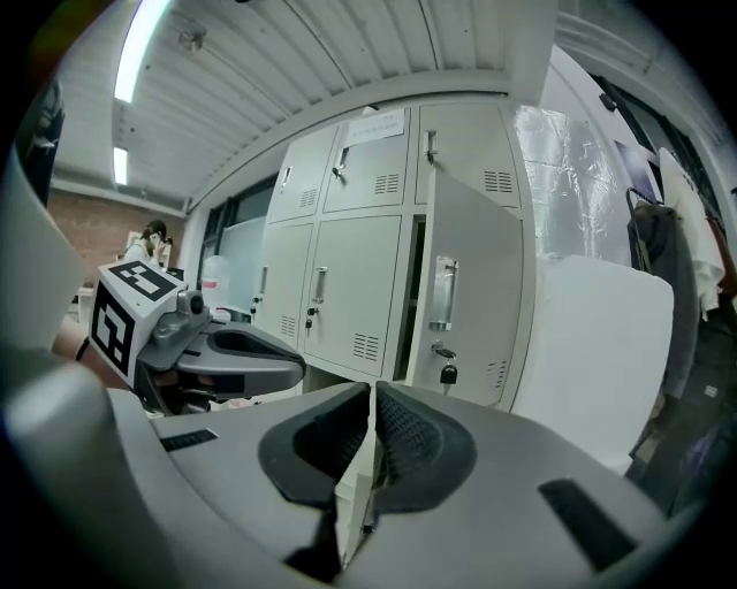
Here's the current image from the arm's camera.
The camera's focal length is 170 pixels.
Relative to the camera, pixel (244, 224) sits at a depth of 2108 millimetres.
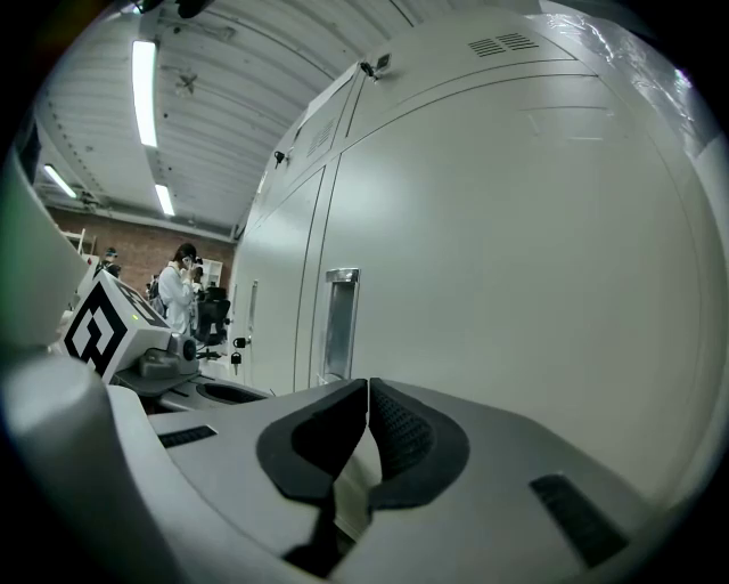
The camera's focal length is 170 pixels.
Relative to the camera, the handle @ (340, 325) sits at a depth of 137 millimetres.
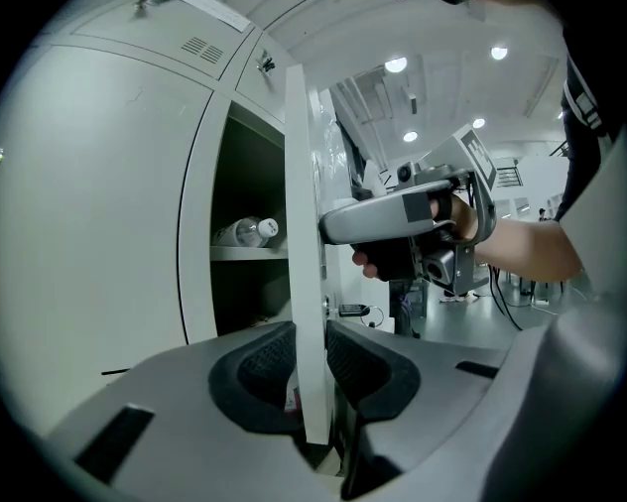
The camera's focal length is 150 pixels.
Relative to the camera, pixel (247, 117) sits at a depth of 185 millimetres.
